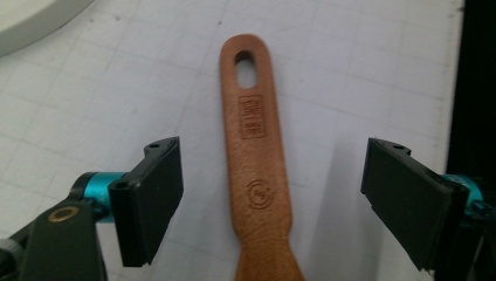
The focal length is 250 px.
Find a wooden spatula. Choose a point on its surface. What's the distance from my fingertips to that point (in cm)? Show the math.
Where the fingertips would meet: at (269, 157), depth ≈ 11.4 cm
Wooden spatula: at (261, 205), depth ≈ 10.2 cm
Forward = object depth - fingertip depth = 10.2 - 11.4 = -1.2 cm
Right of the fingertips ≈ -0.4 cm
Down from the fingertips ≈ 1.9 cm
Distance = √(forward² + right² + down²) = √((-1.2)² + (-0.4)² + 1.9²) = 2.3 cm
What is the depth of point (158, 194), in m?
0.076
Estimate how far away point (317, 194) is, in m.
0.112
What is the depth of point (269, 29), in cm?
13.4
